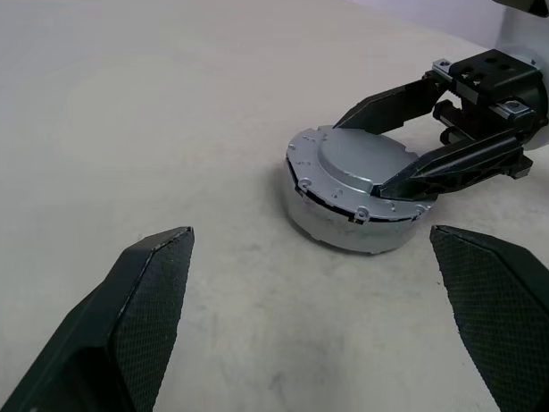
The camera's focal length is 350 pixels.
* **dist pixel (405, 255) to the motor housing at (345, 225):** 5 cm.
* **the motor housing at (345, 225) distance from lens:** 18 cm.
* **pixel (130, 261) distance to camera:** 7 cm.
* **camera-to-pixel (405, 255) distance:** 21 cm.
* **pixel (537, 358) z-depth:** 6 cm.
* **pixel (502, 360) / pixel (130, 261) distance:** 8 cm.
